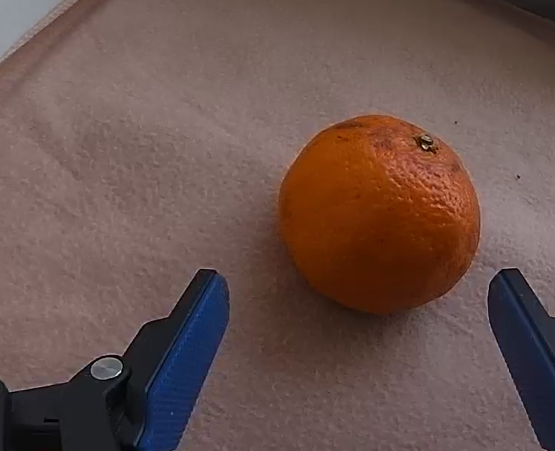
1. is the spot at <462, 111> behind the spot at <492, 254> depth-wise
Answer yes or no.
Yes
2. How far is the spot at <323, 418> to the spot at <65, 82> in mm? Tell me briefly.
Measured point to point, the spot at <323, 418> and the spot at <65, 82> are 178mm apart.
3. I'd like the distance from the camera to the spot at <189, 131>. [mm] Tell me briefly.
From the lens, the spot at <189, 131> is about 192mm away.
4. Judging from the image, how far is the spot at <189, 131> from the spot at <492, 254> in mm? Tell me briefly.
A straight line from the spot at <189, 131> to the spot at <492, 254> would be 144mm long.
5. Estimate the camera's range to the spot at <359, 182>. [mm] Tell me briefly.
The distance between the lens and the spot at <359, 182> is 133mm.
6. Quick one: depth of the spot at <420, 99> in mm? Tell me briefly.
From the viewpoint of this photo, the spot at <420, 99> is 244mm away.
